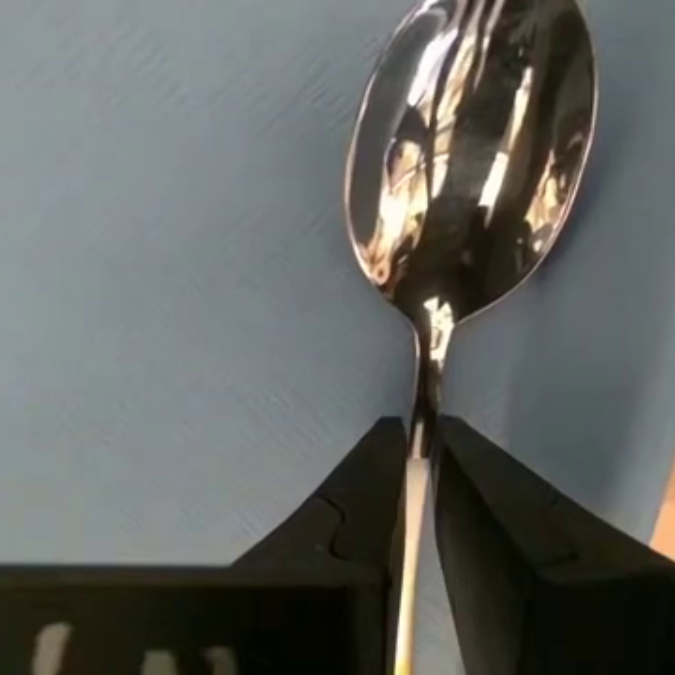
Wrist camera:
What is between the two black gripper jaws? The spoon's handle.
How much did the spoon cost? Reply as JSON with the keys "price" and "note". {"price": null, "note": "The photo does not show what the spoon cost, so I can't tell."}
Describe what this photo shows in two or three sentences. A shiny metal spoon is seen close up against a plain blue-grey surface, with bright reflections in its bowl. Black gripper jaws come in from the bottom of the view on either side of the handle. A small patch of orange shows at the right edge.
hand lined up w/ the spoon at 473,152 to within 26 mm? no
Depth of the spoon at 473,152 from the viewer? 94 mm or so.
